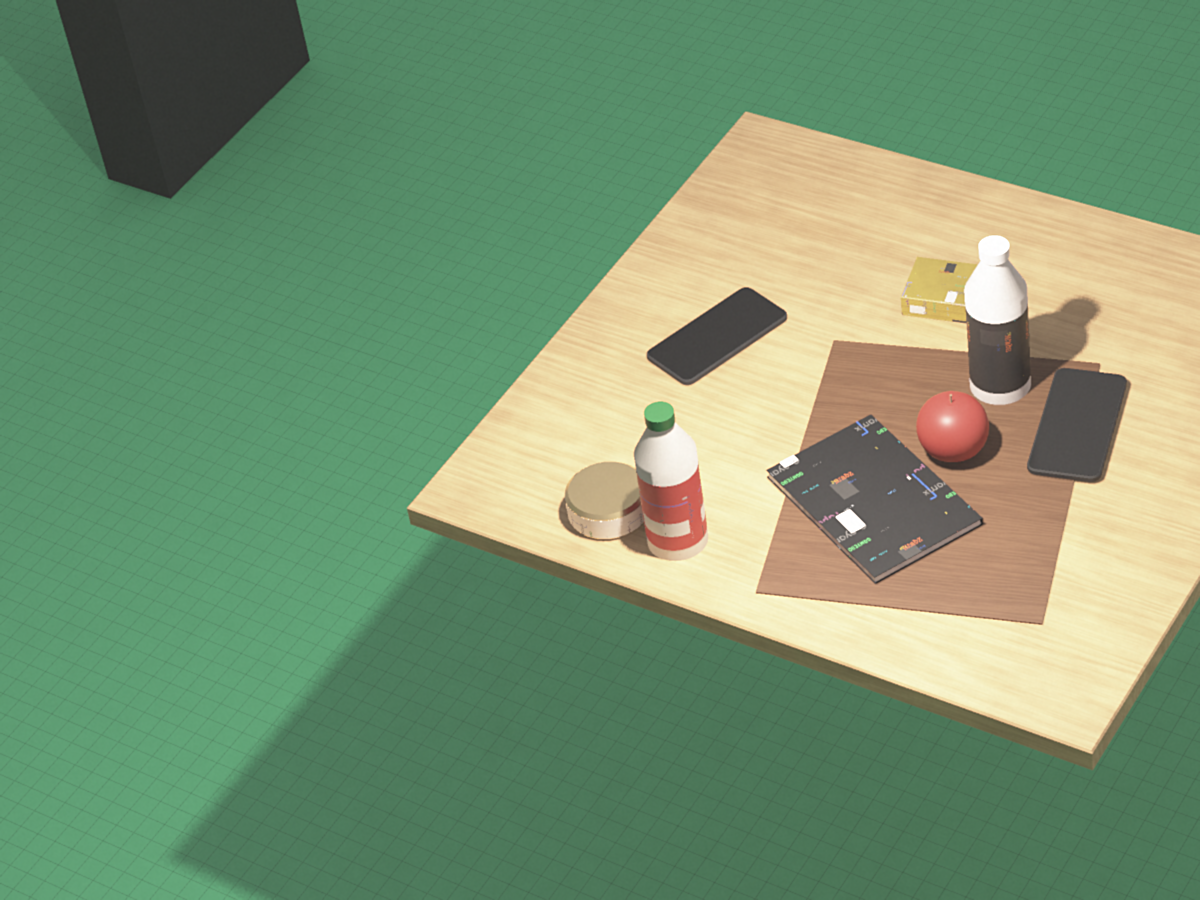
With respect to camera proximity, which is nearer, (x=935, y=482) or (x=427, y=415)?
(x=935, y=482)

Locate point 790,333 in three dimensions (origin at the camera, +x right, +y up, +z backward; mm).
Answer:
(205, 125, -3365)

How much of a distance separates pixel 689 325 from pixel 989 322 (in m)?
0.37

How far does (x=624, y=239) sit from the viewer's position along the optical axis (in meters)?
4.70

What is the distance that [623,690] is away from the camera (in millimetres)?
4043

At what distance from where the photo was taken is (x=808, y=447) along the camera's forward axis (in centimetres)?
321.7

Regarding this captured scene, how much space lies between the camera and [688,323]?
338.4 centimetres

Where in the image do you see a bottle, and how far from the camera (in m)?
(997, 326), 3.168 m

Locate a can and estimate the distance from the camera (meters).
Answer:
(604, 500), 3.166 meters

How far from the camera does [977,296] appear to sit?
315.7 centimetres

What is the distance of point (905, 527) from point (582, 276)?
5.243ft

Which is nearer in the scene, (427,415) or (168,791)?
(168,791)

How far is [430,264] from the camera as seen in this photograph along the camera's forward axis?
4.71m

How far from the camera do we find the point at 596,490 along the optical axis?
3178 millimetres

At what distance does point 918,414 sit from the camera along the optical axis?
3.18 meters

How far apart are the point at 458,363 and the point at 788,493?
1427mm

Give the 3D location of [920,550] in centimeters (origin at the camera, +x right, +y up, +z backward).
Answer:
(31.6, -9.9, -309.2)

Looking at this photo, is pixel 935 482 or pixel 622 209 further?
pixel 622 209

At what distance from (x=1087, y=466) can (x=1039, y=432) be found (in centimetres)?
7.0
